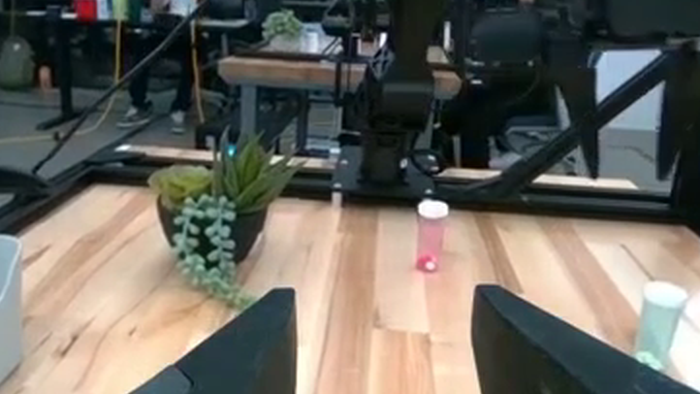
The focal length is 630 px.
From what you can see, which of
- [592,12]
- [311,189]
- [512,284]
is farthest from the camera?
[311,189]

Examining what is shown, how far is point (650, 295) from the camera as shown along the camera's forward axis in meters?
0.435

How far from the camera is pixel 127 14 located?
3.800 meters

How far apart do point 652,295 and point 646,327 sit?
0.024 meters

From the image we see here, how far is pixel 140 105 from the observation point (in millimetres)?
4014

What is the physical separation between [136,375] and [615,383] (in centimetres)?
38.7

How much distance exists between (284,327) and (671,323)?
0.419 m

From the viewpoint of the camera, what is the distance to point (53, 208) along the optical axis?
0.686m

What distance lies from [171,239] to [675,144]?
406 mm

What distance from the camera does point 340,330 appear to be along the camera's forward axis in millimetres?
476

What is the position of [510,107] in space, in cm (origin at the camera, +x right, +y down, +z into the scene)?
(64.6, -35.8, 255.0)

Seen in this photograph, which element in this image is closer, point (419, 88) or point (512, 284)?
point (512, 284)

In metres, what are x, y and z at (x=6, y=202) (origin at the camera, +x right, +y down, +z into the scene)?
(-0.377, 0.006, 0.676)

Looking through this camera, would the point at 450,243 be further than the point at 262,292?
Yes

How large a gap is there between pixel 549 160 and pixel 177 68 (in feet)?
10.574

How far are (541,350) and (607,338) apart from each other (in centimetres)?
45.8

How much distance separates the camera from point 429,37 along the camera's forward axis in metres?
0.672

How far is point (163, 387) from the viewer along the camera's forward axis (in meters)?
0.069

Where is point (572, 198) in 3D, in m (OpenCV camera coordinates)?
(0.273, 0.003, 0.777)

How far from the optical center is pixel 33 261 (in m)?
0.558

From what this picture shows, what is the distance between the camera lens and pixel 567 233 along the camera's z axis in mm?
702

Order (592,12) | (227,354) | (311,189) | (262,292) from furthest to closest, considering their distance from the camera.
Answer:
(311,189)
(262,292)
(592,12)
(227,354)

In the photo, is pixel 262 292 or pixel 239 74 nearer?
pixel 262 292
